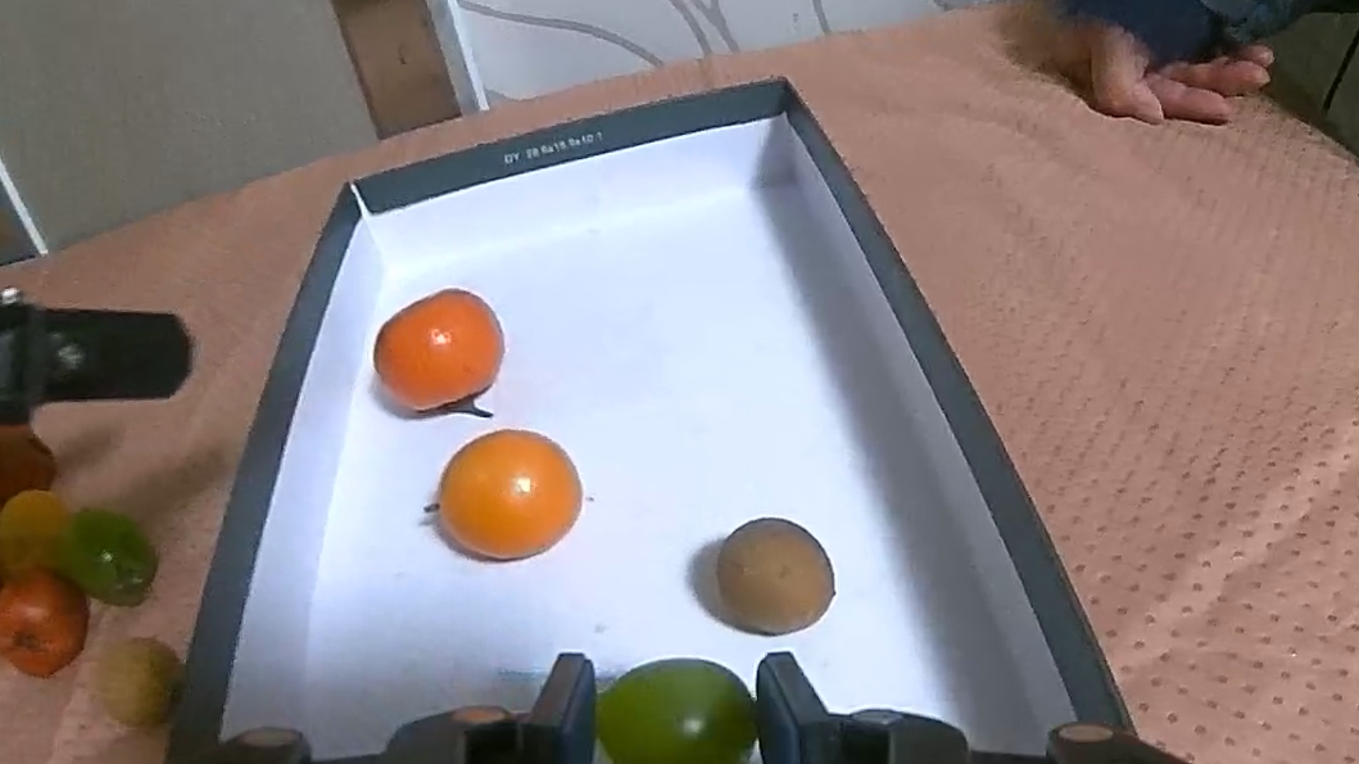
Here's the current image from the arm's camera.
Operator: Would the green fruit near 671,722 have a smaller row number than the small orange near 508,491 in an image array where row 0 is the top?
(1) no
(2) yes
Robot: 1
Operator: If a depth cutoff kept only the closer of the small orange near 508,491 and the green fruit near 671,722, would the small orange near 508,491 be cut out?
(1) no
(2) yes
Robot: 2
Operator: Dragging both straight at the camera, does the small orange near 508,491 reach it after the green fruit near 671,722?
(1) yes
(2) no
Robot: 1
